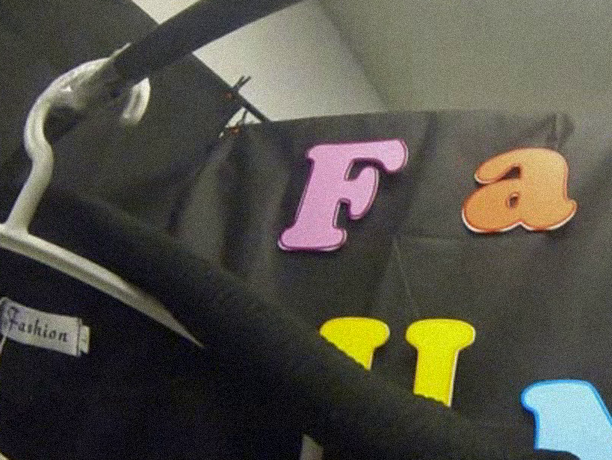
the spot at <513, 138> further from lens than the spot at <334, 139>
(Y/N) N.
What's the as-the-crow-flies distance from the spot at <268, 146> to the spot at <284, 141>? About 0.05 meters.
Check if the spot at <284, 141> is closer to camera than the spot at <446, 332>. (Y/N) N.
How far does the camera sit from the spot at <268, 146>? About 1.31 meters.
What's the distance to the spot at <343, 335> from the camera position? About 0.87 meters.
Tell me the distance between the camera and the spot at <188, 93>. About 1.31 meters.
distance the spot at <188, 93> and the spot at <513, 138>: About 0.89 meters.
